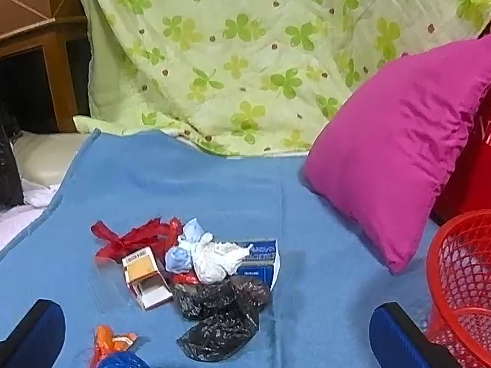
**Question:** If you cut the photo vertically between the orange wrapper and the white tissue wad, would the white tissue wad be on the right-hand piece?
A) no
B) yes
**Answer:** B)

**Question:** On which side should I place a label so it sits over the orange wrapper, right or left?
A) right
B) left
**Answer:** B)

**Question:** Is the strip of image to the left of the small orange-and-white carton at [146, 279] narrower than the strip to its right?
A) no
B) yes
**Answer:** B)

